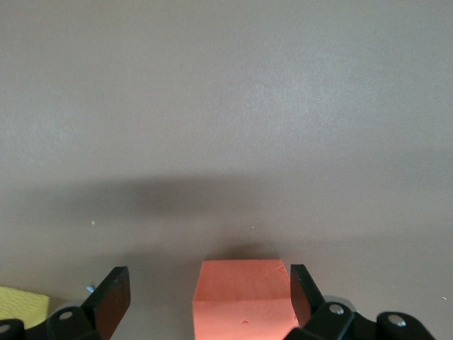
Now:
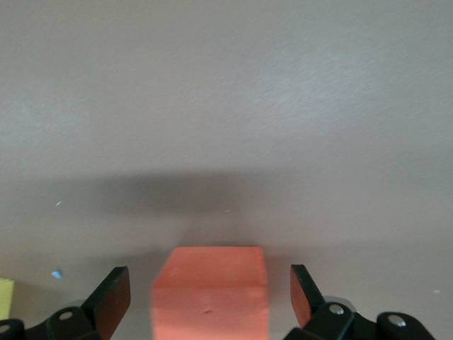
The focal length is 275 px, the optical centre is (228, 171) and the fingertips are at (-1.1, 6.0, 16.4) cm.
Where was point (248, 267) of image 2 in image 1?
[273, 279]
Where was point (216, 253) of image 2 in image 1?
[241, 266]
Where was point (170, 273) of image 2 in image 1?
[205, 287]
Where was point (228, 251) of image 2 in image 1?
[252, 264]
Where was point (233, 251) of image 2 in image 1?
[259, 263]
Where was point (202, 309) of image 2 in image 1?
[238, 319]
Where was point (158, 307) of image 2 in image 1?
[199, 319]
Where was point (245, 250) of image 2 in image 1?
[269, 263]
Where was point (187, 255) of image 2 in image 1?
[217, 268]
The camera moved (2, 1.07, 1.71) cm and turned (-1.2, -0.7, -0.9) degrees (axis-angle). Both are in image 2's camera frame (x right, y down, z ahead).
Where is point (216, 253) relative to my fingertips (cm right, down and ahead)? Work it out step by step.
In image 1: (241, 266)
Lens distortion: small
Without the rotation = (241, 266) rotated by (1.2, 0.7, 0.9) degrees = (243, 260)
Parallax in x = 243 - 216 = 27 px
Pixels from centre = 243 - 228 = 15 px
Depth = (focal length * move right - pixels from centre * move ahead) / parallax = (275 * 2 - 15 * 1.71) / 27 = (550 - 25.65) / 27 = 524.35 / 27 = 19.4 cm
Right of the camera = (x - centre x) * depth / focal length = (216 - 228) * 19.4 / 275 = -0.8 cm
Down from the camera = (y - centre y) * depth / focal length = (253 - 171) * 19.4 / 275 = 5.8 cm
From the fingertips = (right, down, depth) - fingertips = (-0.8, 5.8, 19.4) - (-1.1, 6.0, 16.4) = (0.3, -0.2, 3.0) cm
Would closing now pinch that exact spot? no
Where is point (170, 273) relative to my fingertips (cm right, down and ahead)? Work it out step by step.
In image 1: (205, 287)
Lens distortion: small
Without the rotation = (205, 287) rotated by (1.2, 0.7, 0.9) degrees = (207, 280)
Parallax in x = 207 - 170 = 37 px
Pixels from centre = 207 - 228 = -21 px
Depth = (focal length * move right - pixels from centre * move ahead) / parallax = (275 * 2 - (-21) * 1.71) / 37 = (550 - (-35.91)) / 37 = 585.91 / 37 = 15.8 cm
Right of the camera = (x - centre x) * depth / focal length = (170 - 228) * 15.8 / 275 = -3.3 cm
Down from the camera = (y - centre y) * depth / focal length = (273 - 171) * 15.8 / 275 = 5.9 cm
From the fingertips = (right, down, depth) - fingertips = (-3.3, 5.9, 15.8) - (-1.1, 6.0, 16.4) = (-2.2, -0.1, -0.6) cm
Would closing now pinch that exact spot? maybe
